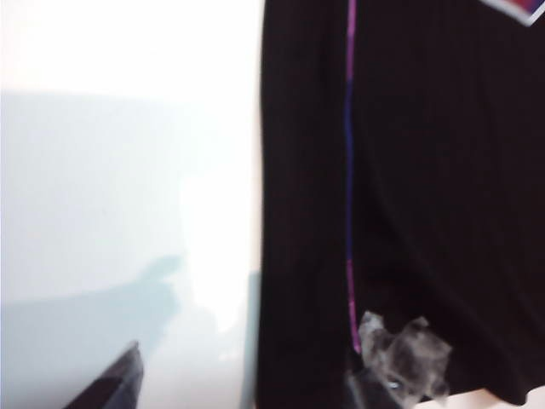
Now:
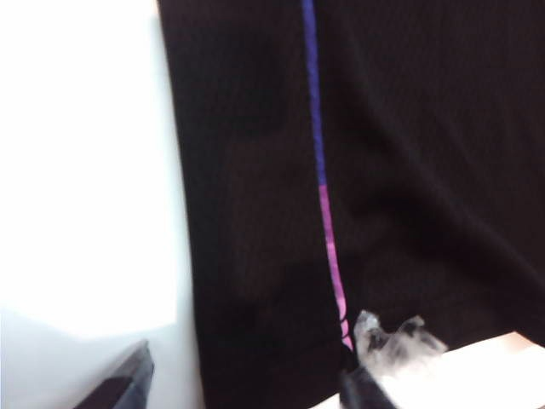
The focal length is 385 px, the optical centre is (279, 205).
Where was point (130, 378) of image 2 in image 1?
on the gripper
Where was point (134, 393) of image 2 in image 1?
on the gripper
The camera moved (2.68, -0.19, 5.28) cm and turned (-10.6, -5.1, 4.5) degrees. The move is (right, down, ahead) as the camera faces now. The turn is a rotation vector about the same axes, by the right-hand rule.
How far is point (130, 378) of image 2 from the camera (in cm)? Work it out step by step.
Match in image 1: it moves with the camera, so can't triangulate
Estimated depth: about 8.5 cm
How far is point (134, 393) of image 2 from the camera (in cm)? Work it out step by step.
Match in image 1: it moves with the camera, so can't triangulate
Estimated depth: about 8.6 cm
